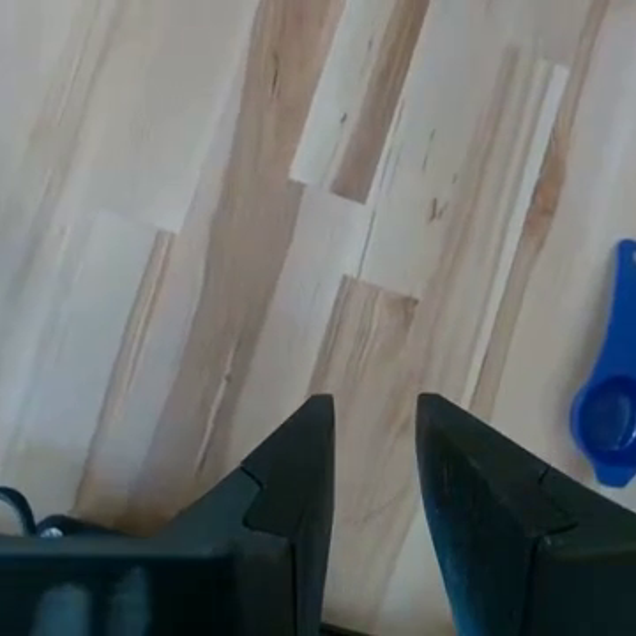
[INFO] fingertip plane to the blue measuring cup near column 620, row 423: 17.9 centimetres
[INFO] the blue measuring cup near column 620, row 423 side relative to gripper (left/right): right
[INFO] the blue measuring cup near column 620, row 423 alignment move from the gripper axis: 15.0 centimetres to the right, 10.3 centimetres down
